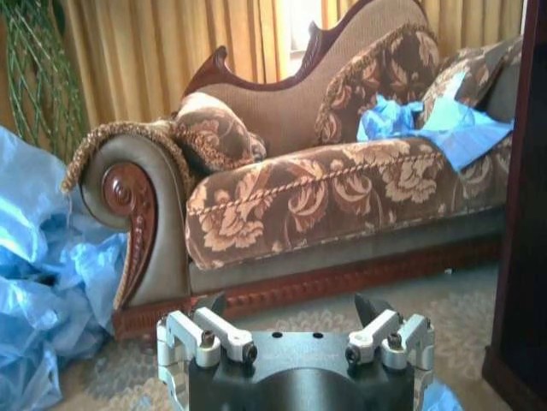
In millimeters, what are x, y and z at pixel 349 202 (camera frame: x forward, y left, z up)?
(925, -239, 15)

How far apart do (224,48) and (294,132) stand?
23.74 inches

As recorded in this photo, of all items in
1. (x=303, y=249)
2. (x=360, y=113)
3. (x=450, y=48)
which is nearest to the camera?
(x=303, y=249)

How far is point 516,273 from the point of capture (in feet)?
2.239

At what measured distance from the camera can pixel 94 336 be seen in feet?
3.393

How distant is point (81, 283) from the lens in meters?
1.062

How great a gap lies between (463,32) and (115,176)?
351.2 cm

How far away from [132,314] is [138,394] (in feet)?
0.631

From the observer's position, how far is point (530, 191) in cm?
63.9

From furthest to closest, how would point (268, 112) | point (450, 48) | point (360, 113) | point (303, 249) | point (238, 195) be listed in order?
1. point (450, 48)
2. point (268, 112)
3. point (360, 113)
4. point (303, 249)
5. point (238, 195)

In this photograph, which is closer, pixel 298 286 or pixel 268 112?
pixel 298 286

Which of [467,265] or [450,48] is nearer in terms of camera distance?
[467,265]

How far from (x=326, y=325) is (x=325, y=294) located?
0.089 m

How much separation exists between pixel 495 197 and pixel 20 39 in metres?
2.332

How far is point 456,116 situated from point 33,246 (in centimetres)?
178.0

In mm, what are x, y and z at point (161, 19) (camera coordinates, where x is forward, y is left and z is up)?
(1856, 783, 948)

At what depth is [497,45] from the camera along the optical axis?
4.516 ft

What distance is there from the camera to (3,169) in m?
1.118

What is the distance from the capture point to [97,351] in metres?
1.047

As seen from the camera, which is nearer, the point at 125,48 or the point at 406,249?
the point at 406,249

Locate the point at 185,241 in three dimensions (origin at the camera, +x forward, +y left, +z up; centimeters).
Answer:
(93.1, 31.1, -8.2)

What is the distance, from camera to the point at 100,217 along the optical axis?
87.6 centimetres

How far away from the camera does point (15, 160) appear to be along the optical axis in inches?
45.49
